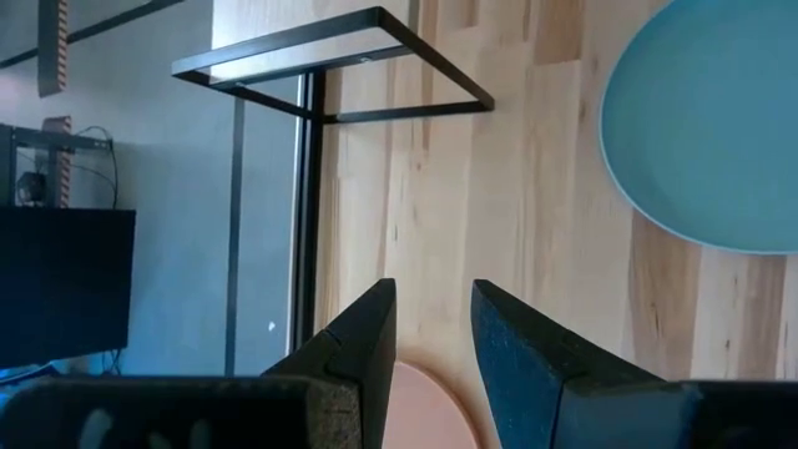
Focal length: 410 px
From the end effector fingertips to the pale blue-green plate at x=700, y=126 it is 0.278m.
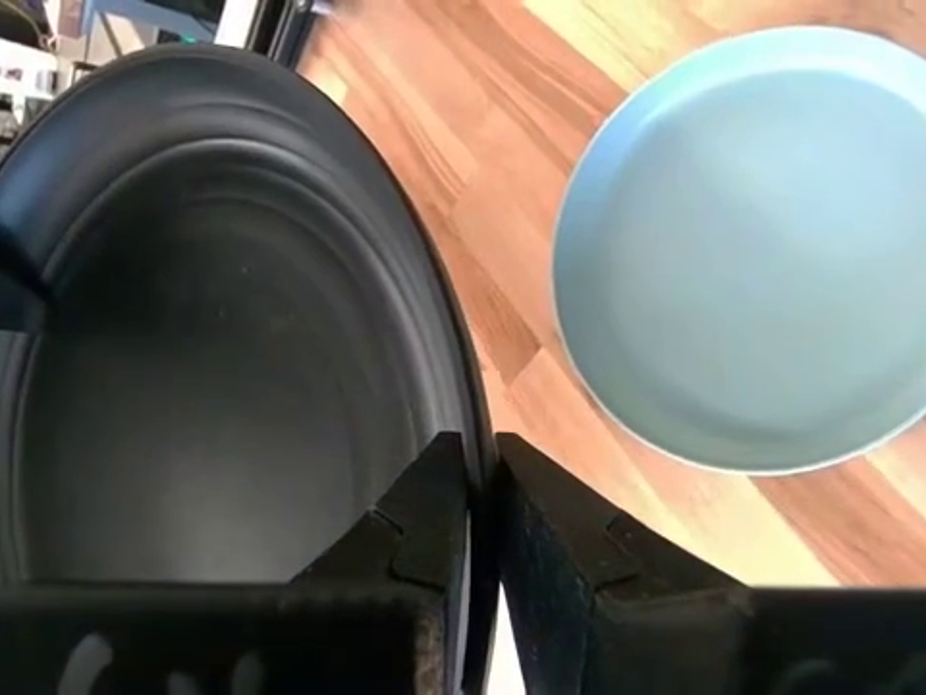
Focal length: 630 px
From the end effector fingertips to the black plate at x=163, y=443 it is 0.101m.
